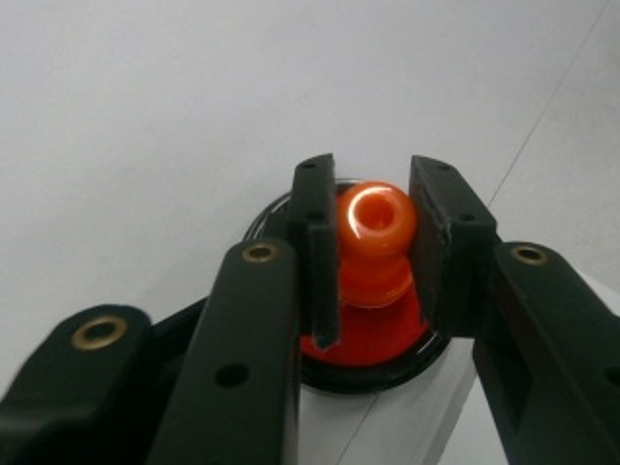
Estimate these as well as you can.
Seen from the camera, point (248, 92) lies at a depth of 17.7 centimeters.
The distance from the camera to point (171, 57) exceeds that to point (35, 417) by 13.8 centimeters.
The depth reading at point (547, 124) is 17.3 centimeters.
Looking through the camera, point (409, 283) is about 11.1 centimeters away.
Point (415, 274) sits 9.8 centimeters from the camera.
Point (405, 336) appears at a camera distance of 11.6 centimeters.
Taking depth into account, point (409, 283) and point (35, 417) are 8.5 centimeters apart.
